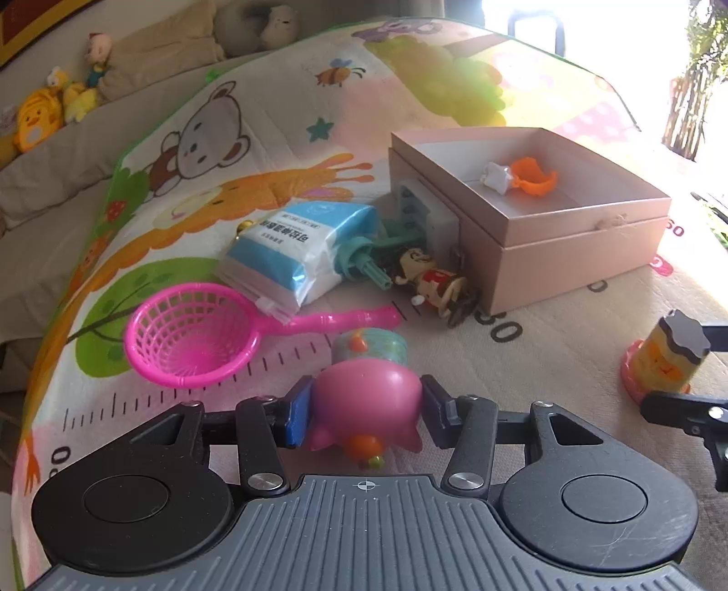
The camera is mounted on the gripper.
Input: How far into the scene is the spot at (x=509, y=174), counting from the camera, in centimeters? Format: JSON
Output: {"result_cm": 32.3}
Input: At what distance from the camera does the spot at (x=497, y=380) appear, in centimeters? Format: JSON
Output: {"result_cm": 17.4}
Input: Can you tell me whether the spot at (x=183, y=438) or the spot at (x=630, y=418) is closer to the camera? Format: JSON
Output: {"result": "spot at (x=183, y=438)"}
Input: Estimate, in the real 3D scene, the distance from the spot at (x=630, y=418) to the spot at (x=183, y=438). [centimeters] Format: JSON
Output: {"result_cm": 20.9}
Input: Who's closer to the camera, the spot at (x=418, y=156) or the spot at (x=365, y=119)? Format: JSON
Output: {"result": "spot at (x=418, y=156)"}
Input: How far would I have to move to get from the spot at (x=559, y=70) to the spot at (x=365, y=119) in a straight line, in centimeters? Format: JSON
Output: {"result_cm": 36.2}
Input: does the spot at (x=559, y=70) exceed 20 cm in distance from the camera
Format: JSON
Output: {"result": true}
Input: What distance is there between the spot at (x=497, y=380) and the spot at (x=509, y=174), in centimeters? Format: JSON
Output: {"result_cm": 24.8}
